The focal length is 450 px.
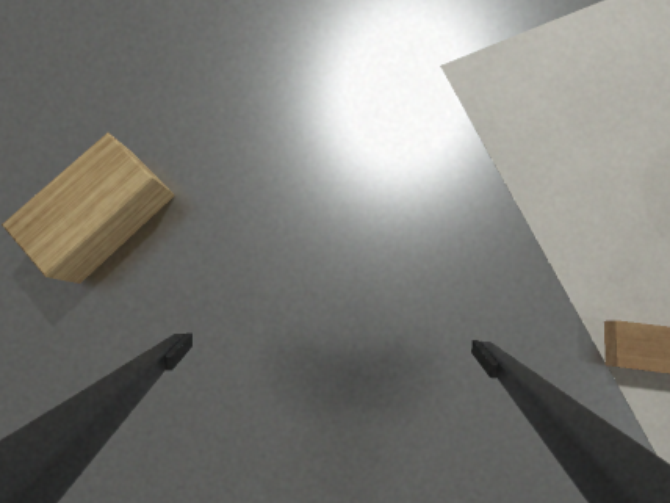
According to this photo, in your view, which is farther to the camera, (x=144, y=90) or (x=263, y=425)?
(x=144, y=90)

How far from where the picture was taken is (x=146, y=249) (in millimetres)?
303

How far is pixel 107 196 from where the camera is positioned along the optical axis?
10.71 inches

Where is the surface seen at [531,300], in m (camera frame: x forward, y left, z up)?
(0.284, -0.124, -0.029)

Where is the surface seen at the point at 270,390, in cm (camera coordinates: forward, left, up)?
(28.3, 4.0, -8.3)

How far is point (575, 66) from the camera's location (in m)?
0.311

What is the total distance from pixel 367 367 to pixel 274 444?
0.070 metres

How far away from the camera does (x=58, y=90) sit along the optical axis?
0.329 m

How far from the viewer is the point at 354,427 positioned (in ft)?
0.907

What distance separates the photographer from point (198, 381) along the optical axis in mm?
286

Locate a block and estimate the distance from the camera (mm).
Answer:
(658,348), 263 mm

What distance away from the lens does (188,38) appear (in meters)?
0.332

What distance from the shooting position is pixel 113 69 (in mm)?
330

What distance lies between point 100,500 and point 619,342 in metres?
0.315

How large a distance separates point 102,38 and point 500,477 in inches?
16.08

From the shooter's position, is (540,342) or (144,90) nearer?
(540,342)

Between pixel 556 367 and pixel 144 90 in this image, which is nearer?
pixel 556 367

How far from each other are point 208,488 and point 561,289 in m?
0.244
